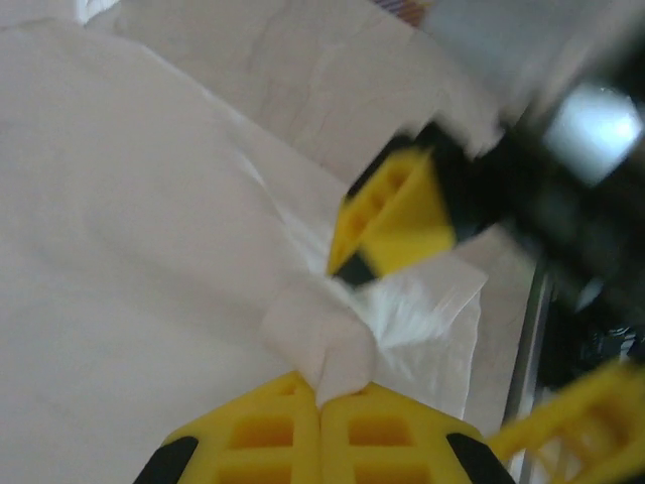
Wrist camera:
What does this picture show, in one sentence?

It shows yellow gripper fingers holding a bunched part of a pale cloth while a second yellow and black gripper is close by.

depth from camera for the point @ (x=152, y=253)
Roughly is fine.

about 277 mm

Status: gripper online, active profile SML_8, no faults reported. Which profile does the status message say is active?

Profile SML_8

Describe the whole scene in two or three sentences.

A pale, thin cloth is spread over a light-coloured surface, and yellow gripper fingers at the bottom of the view are pinching a fold of it. Another gripper with yellow and black fingers, blurred, reaches in from the right. Part of a metal-edged dark area shows at the lower right.

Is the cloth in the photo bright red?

No, the cloth is a pale, whitish colour.

